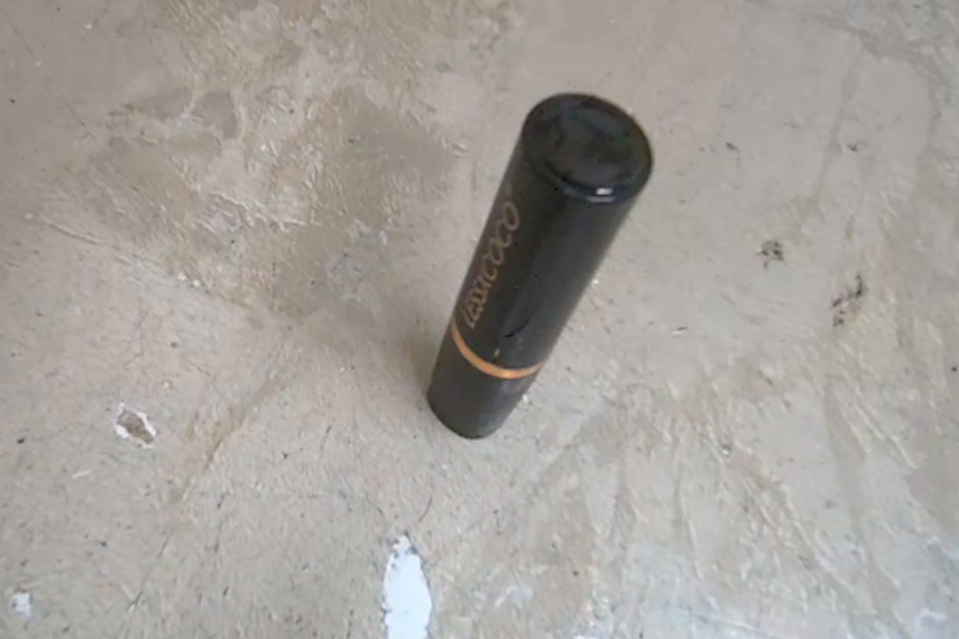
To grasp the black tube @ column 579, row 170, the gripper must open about 2 centimetres.
